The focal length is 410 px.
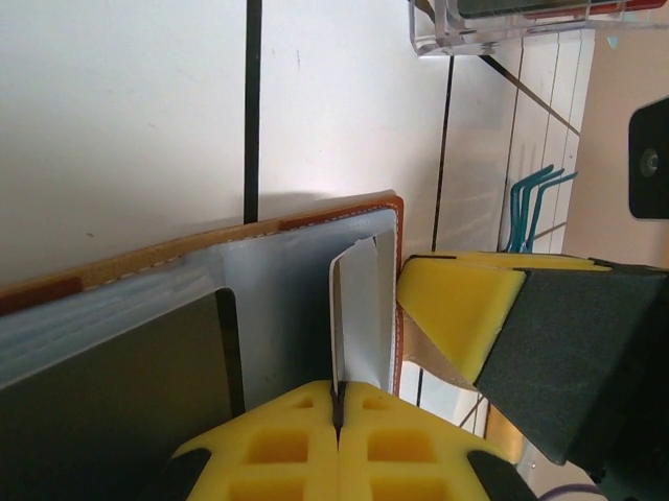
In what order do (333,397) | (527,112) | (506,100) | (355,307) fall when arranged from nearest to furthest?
(333,397), (355,307), (506,100), (527,112)

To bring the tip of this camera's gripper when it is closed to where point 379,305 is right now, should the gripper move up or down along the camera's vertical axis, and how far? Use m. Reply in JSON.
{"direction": "up", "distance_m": 0.018}

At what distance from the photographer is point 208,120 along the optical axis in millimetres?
75

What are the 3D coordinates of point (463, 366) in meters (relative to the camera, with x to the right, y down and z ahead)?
(0.038, 0.033, 0.118)

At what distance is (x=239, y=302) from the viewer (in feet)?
0.279

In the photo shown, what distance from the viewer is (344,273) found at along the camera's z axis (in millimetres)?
105

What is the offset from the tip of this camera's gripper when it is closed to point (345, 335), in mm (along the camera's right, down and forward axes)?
(2, -13, 11)

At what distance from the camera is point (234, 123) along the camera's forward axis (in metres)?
0.080

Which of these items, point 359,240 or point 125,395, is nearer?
point 125,395

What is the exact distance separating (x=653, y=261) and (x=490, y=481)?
1.833 ft

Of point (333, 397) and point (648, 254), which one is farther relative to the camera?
point (648, 254)

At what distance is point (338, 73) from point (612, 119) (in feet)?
1.705

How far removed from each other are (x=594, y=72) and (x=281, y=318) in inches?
21.98

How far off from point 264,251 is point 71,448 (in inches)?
1.87

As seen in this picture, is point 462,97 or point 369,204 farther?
point 462,97

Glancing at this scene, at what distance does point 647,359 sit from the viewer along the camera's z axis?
0.358 ft

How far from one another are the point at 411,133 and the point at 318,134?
0.050 meters

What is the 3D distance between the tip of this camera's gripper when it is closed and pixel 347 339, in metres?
0.017

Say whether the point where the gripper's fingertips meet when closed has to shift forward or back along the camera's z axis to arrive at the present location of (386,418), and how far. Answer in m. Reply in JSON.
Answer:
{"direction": "back", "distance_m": 0.020}

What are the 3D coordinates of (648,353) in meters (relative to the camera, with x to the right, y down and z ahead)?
(0.084, 0.027, 0.109)

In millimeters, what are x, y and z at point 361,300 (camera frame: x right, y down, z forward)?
(8, 13, 113)

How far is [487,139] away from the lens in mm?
203

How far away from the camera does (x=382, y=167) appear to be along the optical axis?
0.127 metres

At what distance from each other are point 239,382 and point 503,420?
0.848ft

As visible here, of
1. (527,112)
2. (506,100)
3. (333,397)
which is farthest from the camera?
(527,112)

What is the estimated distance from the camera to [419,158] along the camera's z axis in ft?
0.479

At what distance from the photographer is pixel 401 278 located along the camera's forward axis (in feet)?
0.463
